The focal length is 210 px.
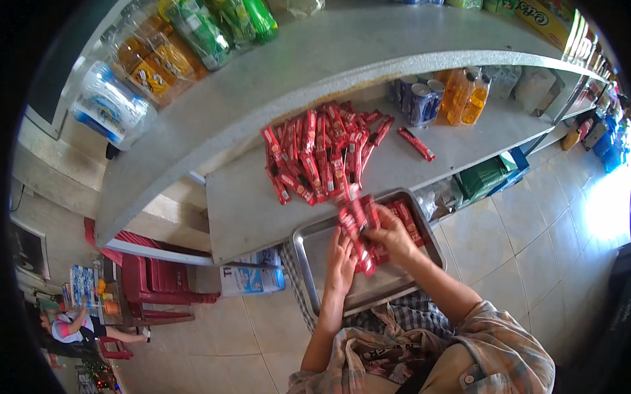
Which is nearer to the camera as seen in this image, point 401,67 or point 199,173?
point 401,67

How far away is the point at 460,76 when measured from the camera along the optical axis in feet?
1.327

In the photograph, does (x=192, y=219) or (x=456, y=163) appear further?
(x=192, y=219)

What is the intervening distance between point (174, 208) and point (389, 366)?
3.068ft

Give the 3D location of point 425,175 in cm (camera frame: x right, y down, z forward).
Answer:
(30.4, -6.6, 52.2)

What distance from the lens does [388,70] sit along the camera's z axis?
0.169 metres

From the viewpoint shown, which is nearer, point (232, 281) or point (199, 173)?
point (199, 173)

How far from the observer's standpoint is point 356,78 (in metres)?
0.174

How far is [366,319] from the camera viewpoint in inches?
16.30

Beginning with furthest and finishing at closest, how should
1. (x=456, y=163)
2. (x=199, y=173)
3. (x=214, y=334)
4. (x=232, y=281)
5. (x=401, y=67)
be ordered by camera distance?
(x=214, y=334), (x=232, y=281), (x=199, y=173), (x=456, y=163), (x=401, y=67)

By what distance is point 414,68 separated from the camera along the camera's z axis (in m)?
0.168

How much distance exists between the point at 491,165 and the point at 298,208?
787mm

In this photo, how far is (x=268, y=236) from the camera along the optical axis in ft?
1.906

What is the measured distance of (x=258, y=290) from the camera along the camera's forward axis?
863 millimetres

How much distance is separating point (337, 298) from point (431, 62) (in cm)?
43.1

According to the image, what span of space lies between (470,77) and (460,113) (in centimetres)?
13.5

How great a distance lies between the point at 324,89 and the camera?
0.583 ft

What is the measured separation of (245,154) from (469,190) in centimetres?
94.2

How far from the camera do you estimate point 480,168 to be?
63.4 centimetres

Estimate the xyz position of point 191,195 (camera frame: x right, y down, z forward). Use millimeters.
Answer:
(-605, -16, 879)

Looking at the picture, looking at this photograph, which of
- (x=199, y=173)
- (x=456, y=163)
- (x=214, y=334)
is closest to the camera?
(x=456, y=163)

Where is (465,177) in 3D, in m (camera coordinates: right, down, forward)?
(0.667, -0.101, 0.752)

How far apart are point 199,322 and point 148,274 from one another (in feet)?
2.165
